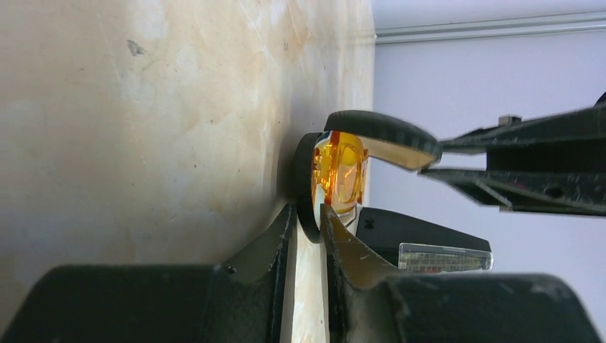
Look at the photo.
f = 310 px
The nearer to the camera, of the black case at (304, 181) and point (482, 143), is the black case at (304, 181).
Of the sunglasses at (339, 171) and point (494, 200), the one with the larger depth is point (494, 200).
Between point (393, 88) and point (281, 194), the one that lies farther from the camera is point (393, 88).
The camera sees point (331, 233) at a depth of 0.104 m.
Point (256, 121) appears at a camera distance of 0.128 m.
